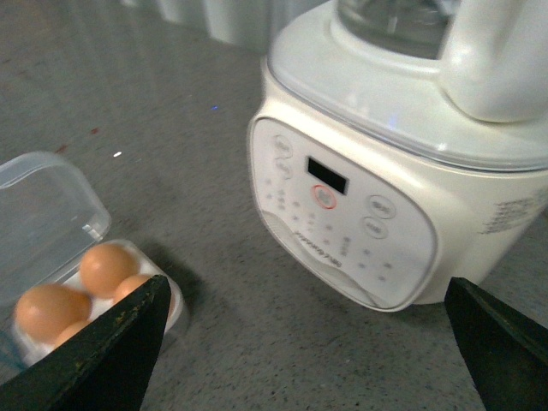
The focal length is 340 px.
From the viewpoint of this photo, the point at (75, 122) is 0.497 meters away.
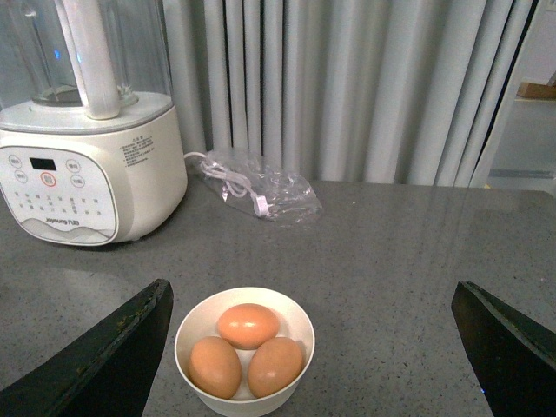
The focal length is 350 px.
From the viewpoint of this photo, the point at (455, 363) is 0.326 meters away.
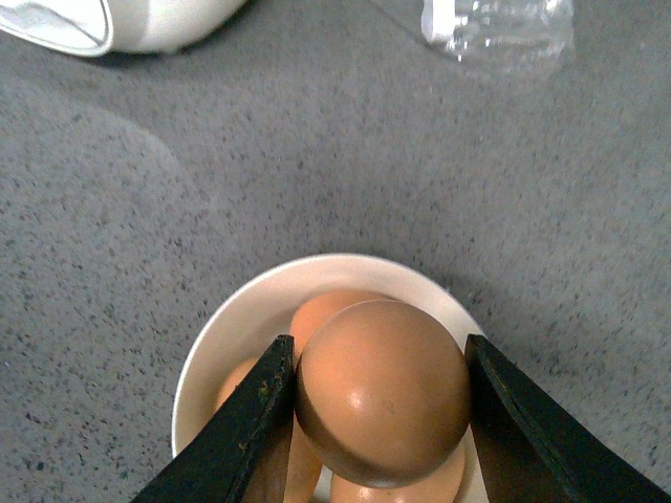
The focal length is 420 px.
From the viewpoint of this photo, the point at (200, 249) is 0.218 meters away.
